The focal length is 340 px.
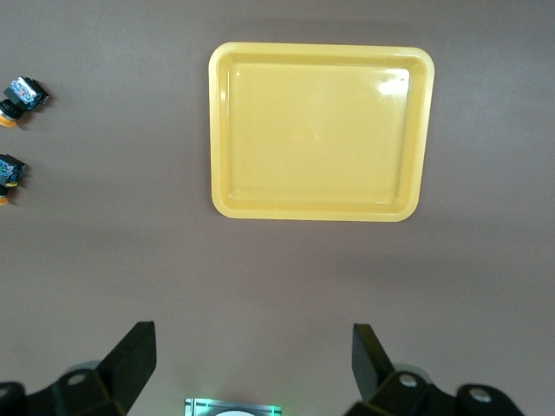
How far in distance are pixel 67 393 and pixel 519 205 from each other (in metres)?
0.665

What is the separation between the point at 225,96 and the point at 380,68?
0.242 metres

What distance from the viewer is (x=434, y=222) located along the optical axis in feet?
1.880

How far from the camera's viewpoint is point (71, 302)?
615 mm

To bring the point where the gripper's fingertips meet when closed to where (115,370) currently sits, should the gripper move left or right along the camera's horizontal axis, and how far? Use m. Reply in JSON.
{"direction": "left", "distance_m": 0.045}

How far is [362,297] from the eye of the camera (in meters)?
0.608

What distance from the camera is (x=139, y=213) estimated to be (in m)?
0.574

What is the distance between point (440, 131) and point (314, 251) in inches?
11.27

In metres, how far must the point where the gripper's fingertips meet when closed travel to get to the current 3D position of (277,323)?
0.484

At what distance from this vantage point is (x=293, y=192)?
22.21 inches

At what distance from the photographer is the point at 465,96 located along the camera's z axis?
523 mm

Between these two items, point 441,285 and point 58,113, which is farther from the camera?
point 441,285

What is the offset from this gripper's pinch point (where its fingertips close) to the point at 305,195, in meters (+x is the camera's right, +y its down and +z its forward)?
(0.054, -0.083, 0.401)

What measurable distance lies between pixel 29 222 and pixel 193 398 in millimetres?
451

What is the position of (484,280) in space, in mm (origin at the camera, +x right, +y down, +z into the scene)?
(368, 128, 599)

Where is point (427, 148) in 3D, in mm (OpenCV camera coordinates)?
(239, -99, 543)

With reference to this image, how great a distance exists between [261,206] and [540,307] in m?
0.547

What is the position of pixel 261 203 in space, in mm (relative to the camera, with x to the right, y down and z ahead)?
(-31, -10, 564)

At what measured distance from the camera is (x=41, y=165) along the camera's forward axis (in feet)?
1.821

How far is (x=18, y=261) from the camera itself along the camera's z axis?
596mm

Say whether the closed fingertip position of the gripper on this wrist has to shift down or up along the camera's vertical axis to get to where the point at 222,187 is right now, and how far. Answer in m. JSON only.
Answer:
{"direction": "up", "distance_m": 0.095}

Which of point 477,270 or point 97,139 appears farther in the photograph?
point 477,270

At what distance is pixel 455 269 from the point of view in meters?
0.594

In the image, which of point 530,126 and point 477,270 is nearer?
point 530,126

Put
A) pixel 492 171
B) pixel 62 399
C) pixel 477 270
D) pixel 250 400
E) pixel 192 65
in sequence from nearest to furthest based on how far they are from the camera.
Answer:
pixel 62 399 → pixel 192 65 → pixel 492 171 → pixel 477 270 → pixel 250 400

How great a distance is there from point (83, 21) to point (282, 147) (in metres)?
0.354

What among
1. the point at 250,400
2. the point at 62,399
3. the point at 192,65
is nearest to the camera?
the point at 62,399
